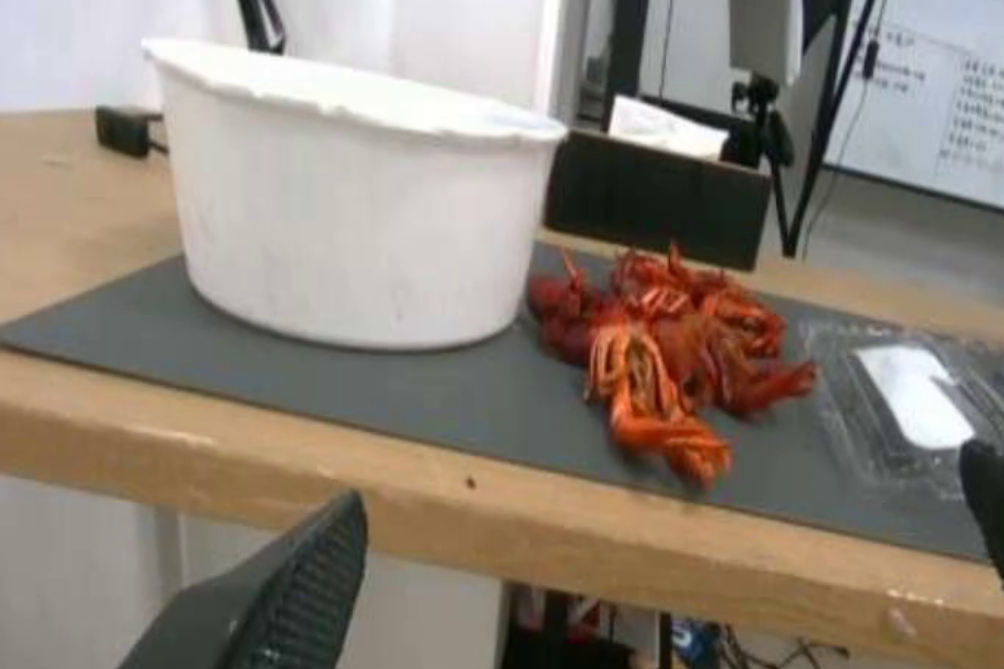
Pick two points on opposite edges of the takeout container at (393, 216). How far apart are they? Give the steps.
Actual span ≈ 18.0 cm
Endpoints: (172, 170), (533, 246)
Apparent span = √((533 - 172)² + (246 - 170)²) = 369 px
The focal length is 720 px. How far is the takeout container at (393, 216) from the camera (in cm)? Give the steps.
Distance = focal length · actual span / apparent span = 720 · 18.0 / 369 = 35.1 cm
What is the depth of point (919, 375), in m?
0.40
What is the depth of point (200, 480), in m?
0.26
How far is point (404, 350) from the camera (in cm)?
36.4
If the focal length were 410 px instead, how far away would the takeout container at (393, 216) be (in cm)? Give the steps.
Distance = focal length · actual span / apparent span = 410 · 18.0 / 369 = 20.0 cm
